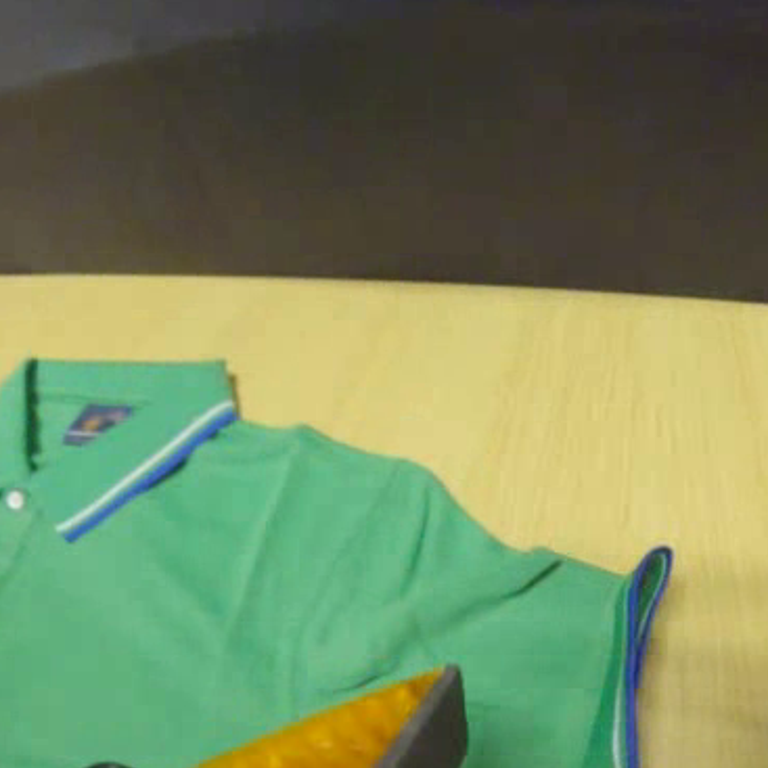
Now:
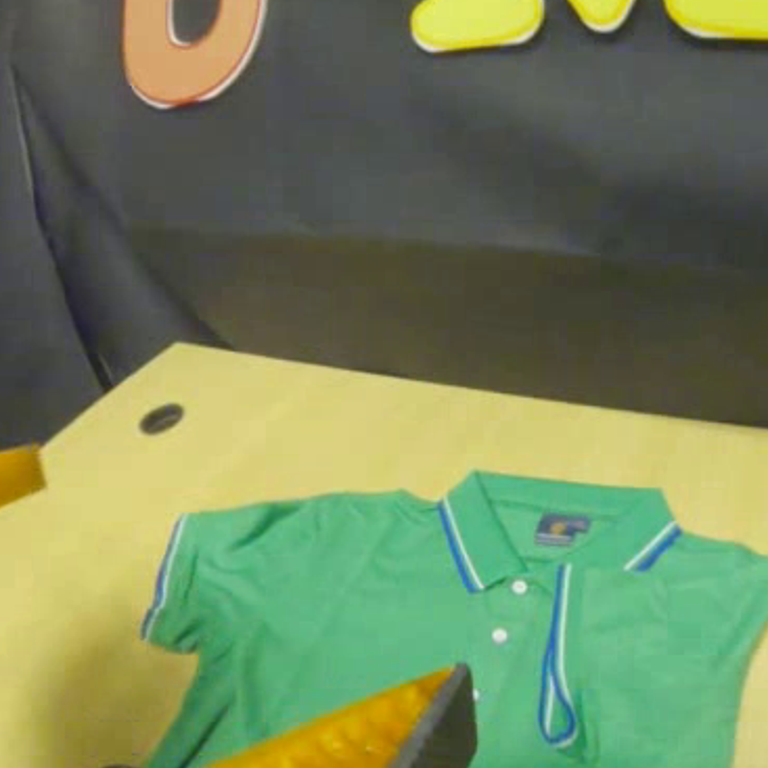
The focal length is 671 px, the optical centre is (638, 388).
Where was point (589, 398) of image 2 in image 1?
[190, 270]
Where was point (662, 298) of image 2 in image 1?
[222, 102]
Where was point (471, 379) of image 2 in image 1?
[83, 267]
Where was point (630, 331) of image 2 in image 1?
[202, 160]
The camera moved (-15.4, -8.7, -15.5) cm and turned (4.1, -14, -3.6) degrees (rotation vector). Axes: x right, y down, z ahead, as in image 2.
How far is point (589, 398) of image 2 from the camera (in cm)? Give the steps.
Match in image 1: (190, 270)
Lens distortion: too large to triangulate
Estimated depth ≈ 60.0 cm
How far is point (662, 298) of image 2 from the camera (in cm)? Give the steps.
Match in image 1: (222, 102)
Lens distortion: too large to triangulate
Estimated depth ≈ 48.9 cm
